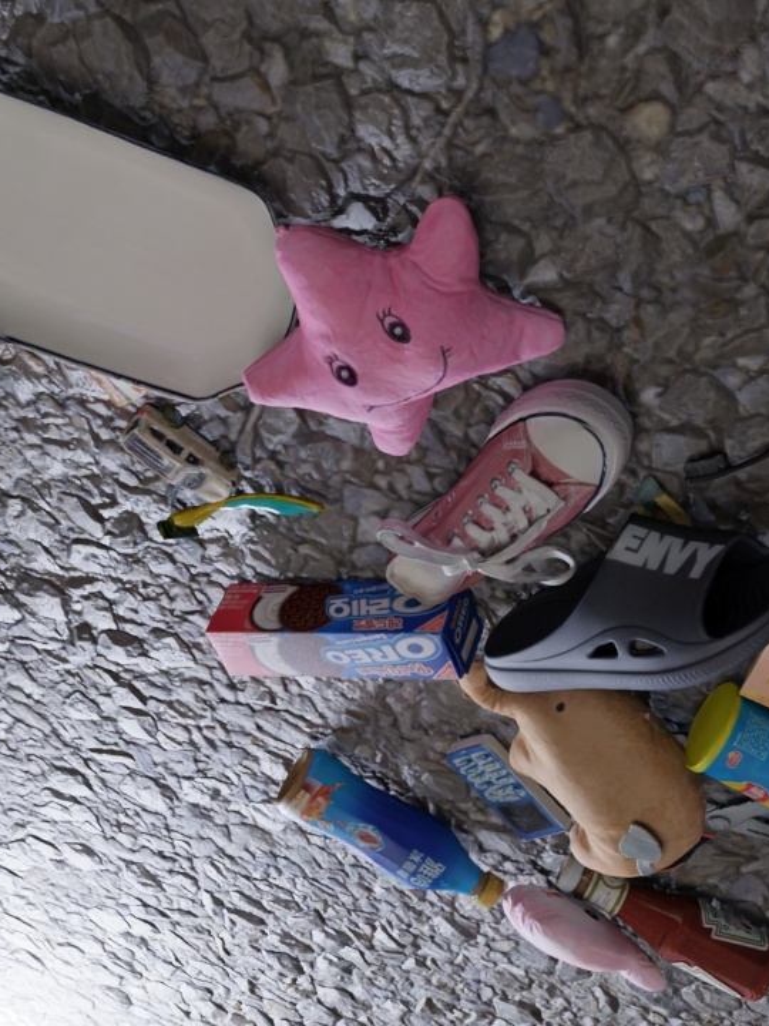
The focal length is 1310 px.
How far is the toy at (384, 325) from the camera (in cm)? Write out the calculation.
Opposite edges: (271, 348), (558, 348)
Actual span parallel to the image plane ≈ 17.4 cm
Span in the image = 558 − 271 = 287 px
Distance = focal length × actual span / span in the image = 1310 × 17.4 / 287 = 79.4 cm
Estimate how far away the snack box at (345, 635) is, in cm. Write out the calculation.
Opposite edges: (206, 630), (484, 630)
Actual span parallel to the image plane ≈ 21.4 cm
Span in the image = 484 − 206 = 278 px
Distance = focal length × actual span / span in the image = 1310 × 21.4 / 278 = 100.8 cm
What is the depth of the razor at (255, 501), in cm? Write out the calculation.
Opposite edges: (160, 534), (319, 503)
Actual span parallel to the image plane ≈ 12.1 cm
Span in the image = √((319 − 160)² + (534 − 503)²) = 162 px
Distance = focal length × actual span / span in the image = 1310 × 12.1 / 162 = 97.8 cm
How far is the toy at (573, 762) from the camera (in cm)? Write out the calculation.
Opposite edges: (475, 659), (632, 878)
Actual span parallel to the image plane ≈ 20.7 cm
Span in the image = √((632 − 475)² + (878 − 659)²) = 269 px
Distance = focal length × actual span / span in the image = 1310 × 20.7 / 269 = 100.8 cm
